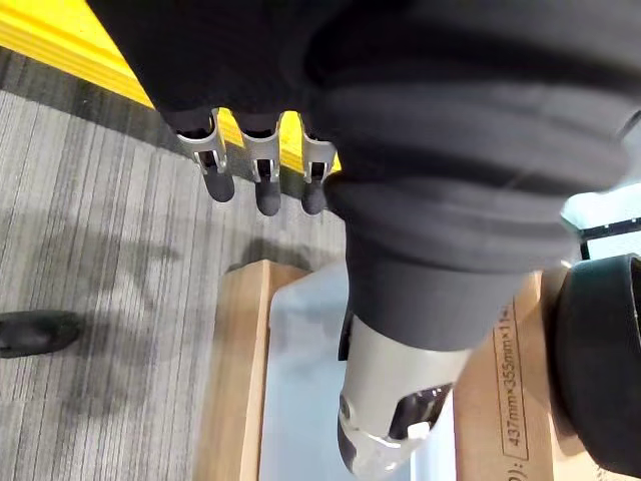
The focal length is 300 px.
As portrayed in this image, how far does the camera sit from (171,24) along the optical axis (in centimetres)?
6.4

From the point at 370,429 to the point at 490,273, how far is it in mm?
60

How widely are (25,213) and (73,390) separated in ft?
0.93

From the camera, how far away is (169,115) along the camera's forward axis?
0.372 ft

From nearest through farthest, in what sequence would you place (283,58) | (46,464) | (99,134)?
(283,58) < (46,464) < (99,134)

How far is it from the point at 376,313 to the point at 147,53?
0.279 ft

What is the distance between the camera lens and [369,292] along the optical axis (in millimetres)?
73

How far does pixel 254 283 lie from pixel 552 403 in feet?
1.58

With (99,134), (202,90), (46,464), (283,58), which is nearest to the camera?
(283,58)

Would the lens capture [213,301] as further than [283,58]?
Yes

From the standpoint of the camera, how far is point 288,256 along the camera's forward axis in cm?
72.8

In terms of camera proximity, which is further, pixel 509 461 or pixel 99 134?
pixel 99 134

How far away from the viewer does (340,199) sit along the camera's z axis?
0.219ft

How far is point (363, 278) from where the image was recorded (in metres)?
0.07

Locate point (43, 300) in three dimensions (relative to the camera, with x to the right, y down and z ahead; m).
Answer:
(-0.435, 0.075, 0.460)

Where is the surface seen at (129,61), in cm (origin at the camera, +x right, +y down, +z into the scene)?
(-5.3, -5.1, 8.1)

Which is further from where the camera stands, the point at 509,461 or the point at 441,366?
the point at 509,461

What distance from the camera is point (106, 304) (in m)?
0.50

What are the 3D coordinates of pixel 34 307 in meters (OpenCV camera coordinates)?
(-0.442, 0.085, 0.452)

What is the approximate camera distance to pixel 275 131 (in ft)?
0.51

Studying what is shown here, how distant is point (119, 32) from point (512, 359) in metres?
0.25

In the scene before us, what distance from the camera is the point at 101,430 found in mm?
469

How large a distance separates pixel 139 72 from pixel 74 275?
21.50 inches
